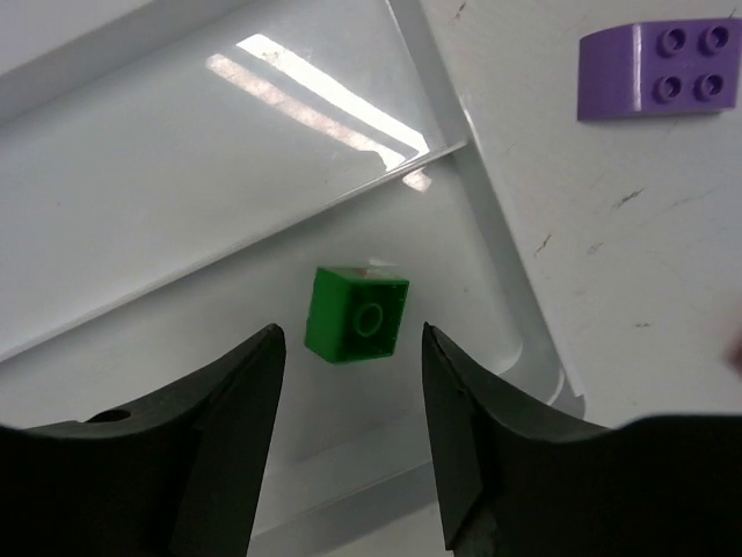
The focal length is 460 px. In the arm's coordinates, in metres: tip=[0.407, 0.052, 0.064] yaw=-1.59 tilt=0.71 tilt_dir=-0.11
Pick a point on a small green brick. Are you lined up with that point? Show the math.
Small green brick: at (357, 315)
Spot straight below the gripper: (350, 323)
Offset right in the picture: about 0.003 m
Offset up in the picture: about 0.003 m
Picture right, in the arm's axes = (cos(yaw), sin(yaw)) = (cos(-1.59), sin(-1.59)) = (-0.019, -1.000)
Picture up, in the arm's axes = (-sin(yaw), cos(yaw)) = (1.000, -0.019)
Move = offset right * picture right + offset up * picture up = 0.003 * (-0.019, -1.000) + 0.003 * (1.000, -0.019) = (0.003, -0.003) m
Target = tip + move = (0.407, 0.052) + (0.003, -0.003) = (0.410, 0.049) m
Distance to move = sqrt(0.003^2 + (-0.003)^2) = 0.004 m
Lined up (within 0.02 m)? 0.004 < 0.02, so yes
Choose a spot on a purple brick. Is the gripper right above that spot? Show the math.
Purple brick: at (659, 72)
Spot straight below the gripper: (350, 323)
Offset right in the picture: about 0.116 m
Offset up in the picture: about 0.092 m
Picture right, in the arm's axes = (cos(yaw), sin(yaw)) = (cos(-1.59), sin(-1.59)) = (-0.019, -1.000)
Picture up, in the arm's axes = (-sin(yaw), cos(yaw)) = (1.000, -0.019)
Move = offset right * picture right + offset up * picture up = 0.116 * (-0.019, -1.000) + 0.092 * (1.000, -0.019) = (0.090, -0.118) m
Target = tip + move = (0.407, 0.052) + (0.090, -0.118) = (0.497, -0.066) m
Distance to move = sqrt(0.090^2 + (-0.118)^2) = 0.148 m
Lined up (within 0.02 m)? 0.148 >= 0.02, so no
